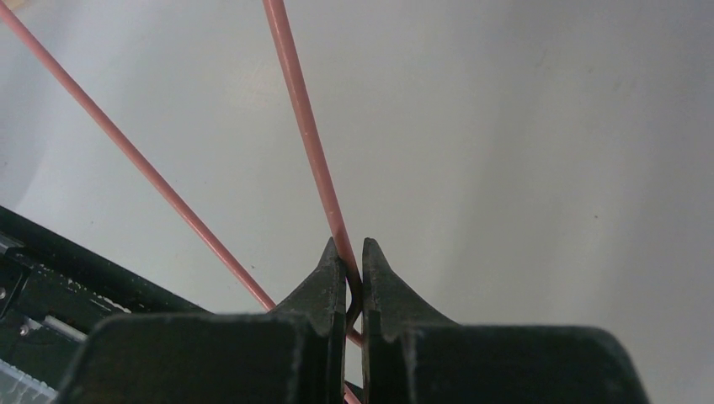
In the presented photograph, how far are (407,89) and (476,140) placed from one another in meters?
0.102

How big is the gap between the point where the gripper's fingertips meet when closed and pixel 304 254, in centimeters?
28.4

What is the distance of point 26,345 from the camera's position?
43.1 centimetres

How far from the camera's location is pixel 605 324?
0.391 metres

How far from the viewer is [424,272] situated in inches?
16.19

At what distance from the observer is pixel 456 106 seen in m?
0.427

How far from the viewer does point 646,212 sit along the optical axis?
39.9cm

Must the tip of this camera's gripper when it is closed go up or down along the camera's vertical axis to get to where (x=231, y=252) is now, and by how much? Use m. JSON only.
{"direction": "down", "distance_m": 0.042}

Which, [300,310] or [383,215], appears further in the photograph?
[383,215]

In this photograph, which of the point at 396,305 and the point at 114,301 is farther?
the point at 114,301

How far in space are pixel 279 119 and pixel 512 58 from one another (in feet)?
0.944

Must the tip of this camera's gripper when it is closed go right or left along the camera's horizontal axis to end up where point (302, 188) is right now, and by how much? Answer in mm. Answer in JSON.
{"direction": "left", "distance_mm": 66}

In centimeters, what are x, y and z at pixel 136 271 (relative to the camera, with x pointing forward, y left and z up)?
(43.6, 27.1, -8.4)

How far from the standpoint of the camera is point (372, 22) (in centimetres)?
44.5

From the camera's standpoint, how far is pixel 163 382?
3.0 centimetres

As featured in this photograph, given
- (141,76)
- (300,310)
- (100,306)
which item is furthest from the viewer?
(141,76)

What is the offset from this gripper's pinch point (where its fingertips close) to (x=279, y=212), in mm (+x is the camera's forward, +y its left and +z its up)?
(281, 93, 5)

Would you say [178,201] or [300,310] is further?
[178,201]

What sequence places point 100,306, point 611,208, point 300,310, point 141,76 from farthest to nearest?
point 141,76 > point 100,306 > point 611,208 > point 300,310

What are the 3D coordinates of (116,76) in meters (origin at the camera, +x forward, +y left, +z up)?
(0.463, 0.314, 0.163)

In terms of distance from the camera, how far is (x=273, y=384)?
0.098 feet

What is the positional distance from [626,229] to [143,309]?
567 mm

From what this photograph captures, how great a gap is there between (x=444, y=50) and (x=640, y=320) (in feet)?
1.226

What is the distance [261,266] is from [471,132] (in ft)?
0.956

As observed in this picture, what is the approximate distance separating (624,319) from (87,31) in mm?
740

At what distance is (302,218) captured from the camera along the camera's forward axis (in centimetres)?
42.8

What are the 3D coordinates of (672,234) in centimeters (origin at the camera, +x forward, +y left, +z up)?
(39.5, -34.3, -3.5)
